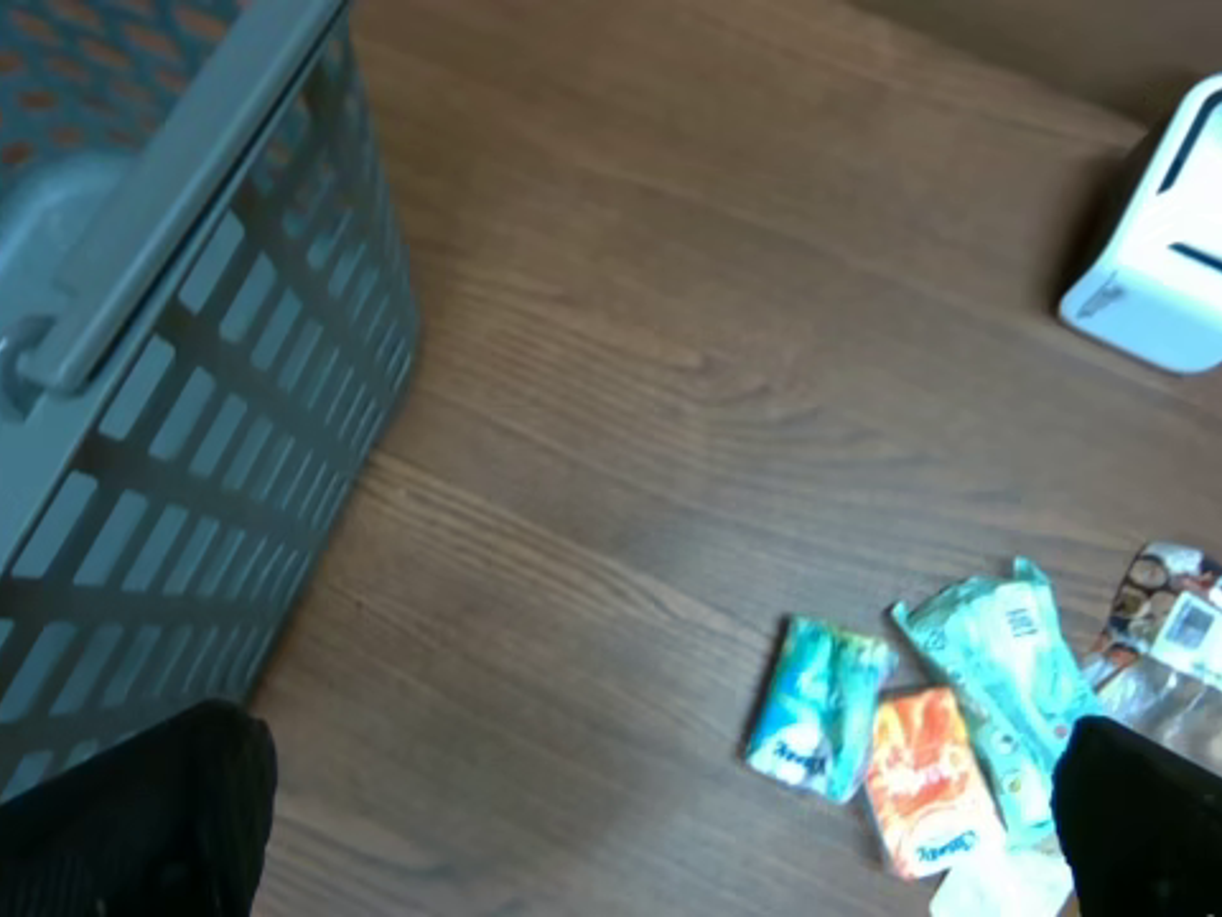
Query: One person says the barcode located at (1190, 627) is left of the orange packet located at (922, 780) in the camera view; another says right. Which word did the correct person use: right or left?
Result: right
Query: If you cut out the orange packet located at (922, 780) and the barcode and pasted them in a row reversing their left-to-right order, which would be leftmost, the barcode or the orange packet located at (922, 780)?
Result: the barcode
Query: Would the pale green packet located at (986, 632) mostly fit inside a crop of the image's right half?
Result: yes
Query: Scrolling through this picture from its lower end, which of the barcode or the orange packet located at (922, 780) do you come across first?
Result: the orange packet
